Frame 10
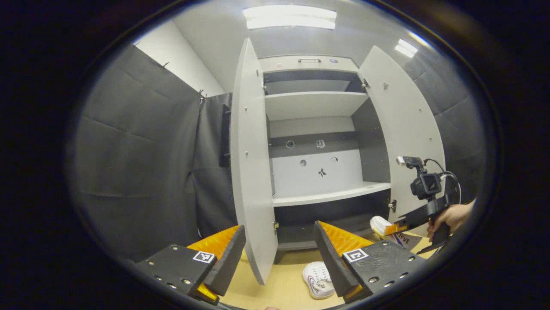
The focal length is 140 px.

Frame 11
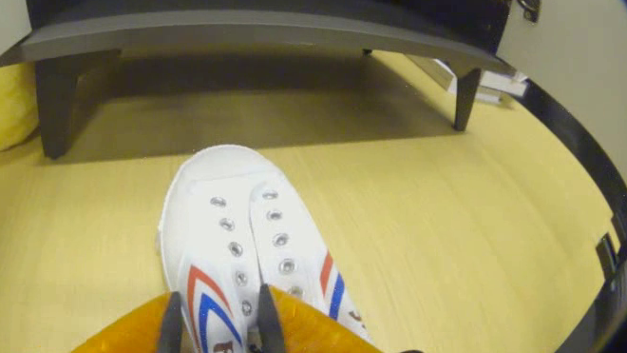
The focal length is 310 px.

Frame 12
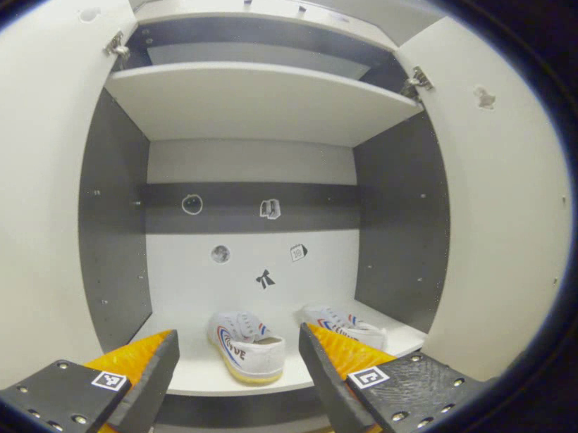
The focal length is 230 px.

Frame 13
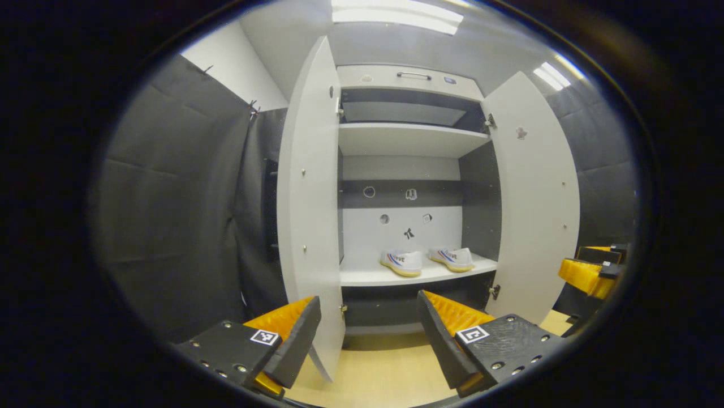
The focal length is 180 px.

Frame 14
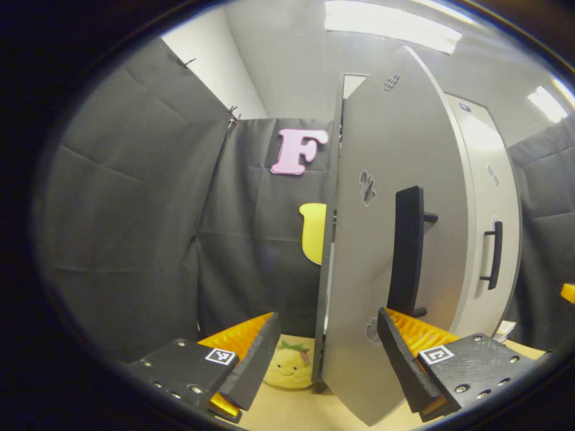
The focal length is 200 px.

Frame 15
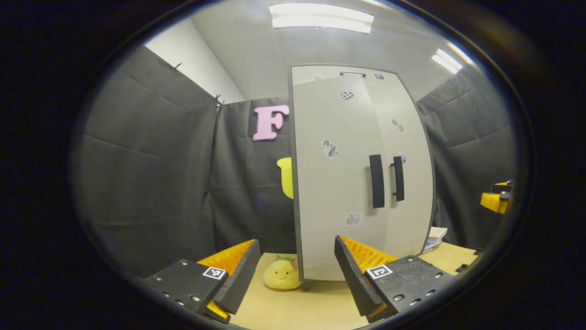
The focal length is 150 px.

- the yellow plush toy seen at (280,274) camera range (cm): 48.4
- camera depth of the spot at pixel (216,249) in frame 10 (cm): 7.2
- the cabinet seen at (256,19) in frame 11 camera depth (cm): 16.1
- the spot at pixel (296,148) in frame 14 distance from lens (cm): 106.0
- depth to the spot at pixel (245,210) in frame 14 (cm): 97.4
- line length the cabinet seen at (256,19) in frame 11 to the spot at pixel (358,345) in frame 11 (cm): 19.5
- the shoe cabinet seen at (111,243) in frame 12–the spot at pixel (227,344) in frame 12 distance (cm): 23.7
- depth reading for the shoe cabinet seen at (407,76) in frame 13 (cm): 44.7
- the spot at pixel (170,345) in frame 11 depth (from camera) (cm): 8.6
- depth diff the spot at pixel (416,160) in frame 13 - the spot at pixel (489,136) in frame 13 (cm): 26.2
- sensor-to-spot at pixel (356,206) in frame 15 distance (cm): 37.9
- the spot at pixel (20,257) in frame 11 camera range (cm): 12.7
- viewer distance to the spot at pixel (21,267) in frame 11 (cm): 12.3
